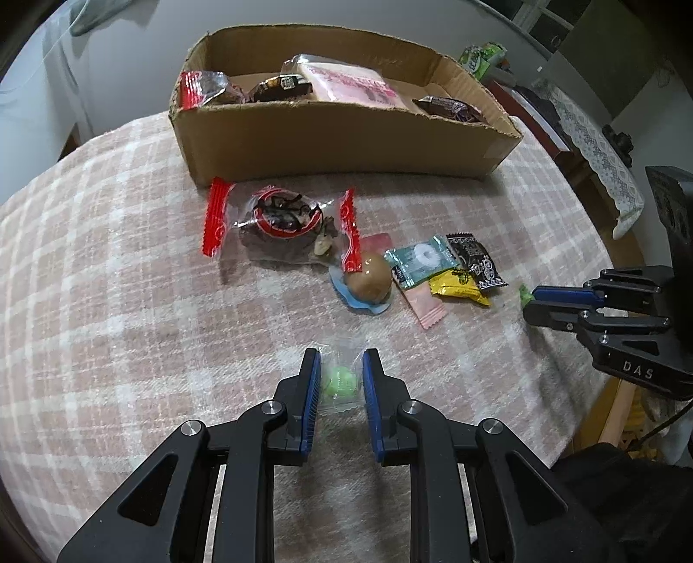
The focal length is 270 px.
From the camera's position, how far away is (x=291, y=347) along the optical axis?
132 millimetres

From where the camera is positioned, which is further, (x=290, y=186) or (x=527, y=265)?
(x=527, y=265)

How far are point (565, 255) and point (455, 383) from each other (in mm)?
214

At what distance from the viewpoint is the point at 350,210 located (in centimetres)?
14.6

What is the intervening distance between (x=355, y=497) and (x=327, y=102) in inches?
7.97

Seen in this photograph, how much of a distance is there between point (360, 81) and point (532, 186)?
0.234 m

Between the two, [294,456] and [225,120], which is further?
[225,120]

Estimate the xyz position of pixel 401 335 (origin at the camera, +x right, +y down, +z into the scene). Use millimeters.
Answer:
(34, 27, 145)

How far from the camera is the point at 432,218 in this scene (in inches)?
7.16

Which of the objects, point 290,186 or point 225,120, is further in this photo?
point 290,186

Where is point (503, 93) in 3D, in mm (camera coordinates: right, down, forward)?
(494, -595, 538)

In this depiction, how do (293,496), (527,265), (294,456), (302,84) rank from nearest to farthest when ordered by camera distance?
(294,456) < (293,496) < (302,84) < (527,265)

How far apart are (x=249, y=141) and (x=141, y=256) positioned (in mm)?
93

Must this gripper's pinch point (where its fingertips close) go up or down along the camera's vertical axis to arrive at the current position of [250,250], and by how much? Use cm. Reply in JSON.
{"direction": "up", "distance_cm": 5.4}

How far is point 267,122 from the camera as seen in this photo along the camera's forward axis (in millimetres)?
113

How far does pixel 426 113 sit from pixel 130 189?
276 millimetres

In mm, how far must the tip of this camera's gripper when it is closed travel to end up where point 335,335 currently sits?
13

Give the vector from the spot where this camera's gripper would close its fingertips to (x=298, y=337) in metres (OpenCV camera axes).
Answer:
(-0.022, -0.010, 0.004)

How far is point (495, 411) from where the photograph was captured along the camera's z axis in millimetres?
140

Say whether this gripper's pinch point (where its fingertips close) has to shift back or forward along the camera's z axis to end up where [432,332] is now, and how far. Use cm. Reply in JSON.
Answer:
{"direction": "forward", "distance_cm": 1.9}

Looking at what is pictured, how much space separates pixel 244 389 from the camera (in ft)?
0.388

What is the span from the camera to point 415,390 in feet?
0.442

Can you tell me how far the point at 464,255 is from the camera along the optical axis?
170mm

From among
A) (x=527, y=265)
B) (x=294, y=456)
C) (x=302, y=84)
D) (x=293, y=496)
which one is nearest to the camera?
(x=294, y=456)

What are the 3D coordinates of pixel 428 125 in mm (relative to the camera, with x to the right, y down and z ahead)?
(53, -99, 135)

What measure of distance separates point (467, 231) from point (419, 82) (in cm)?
21.6

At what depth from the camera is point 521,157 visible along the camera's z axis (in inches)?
10.40
